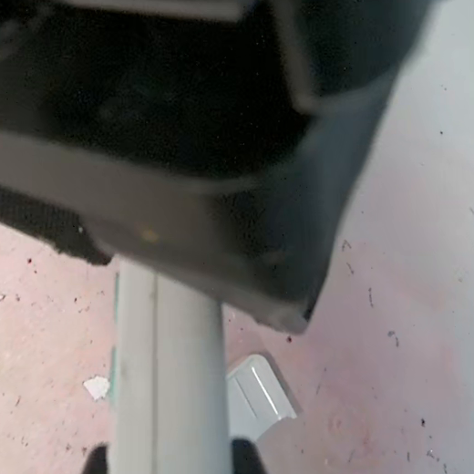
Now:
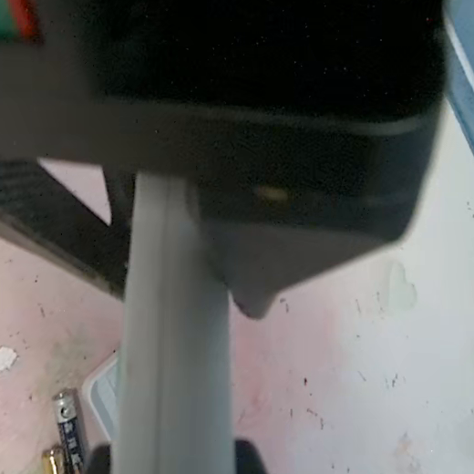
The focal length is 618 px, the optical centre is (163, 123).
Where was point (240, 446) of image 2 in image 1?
moved
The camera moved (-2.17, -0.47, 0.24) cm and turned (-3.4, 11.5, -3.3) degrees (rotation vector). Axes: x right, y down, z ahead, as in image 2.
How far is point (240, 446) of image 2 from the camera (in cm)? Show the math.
Same point in image 1: it moved, so can't triangulate
Depth ~ 8.0 cm
